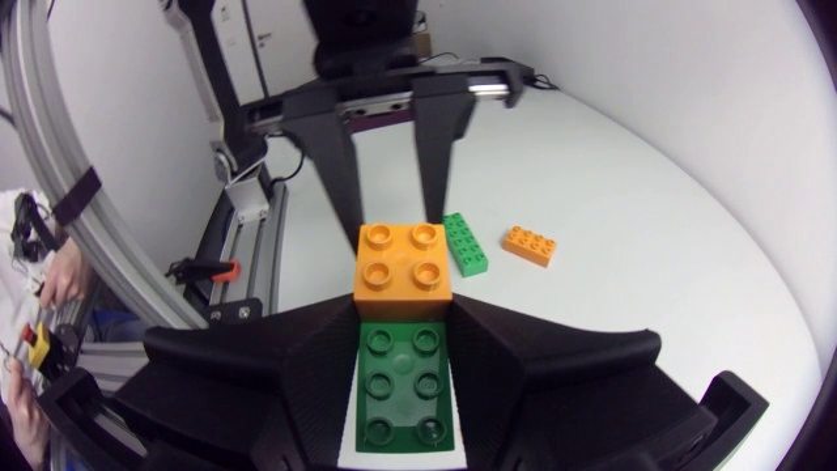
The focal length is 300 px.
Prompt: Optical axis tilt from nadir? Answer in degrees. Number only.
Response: 46

